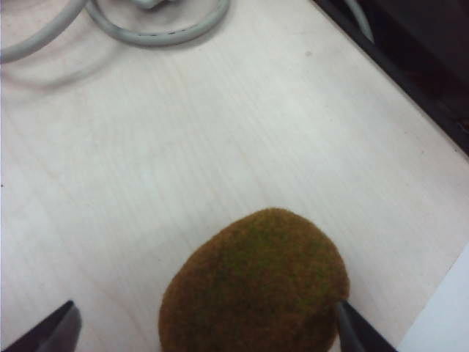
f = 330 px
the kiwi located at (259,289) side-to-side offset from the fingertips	15 mm to the right
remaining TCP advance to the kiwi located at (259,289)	6 mm
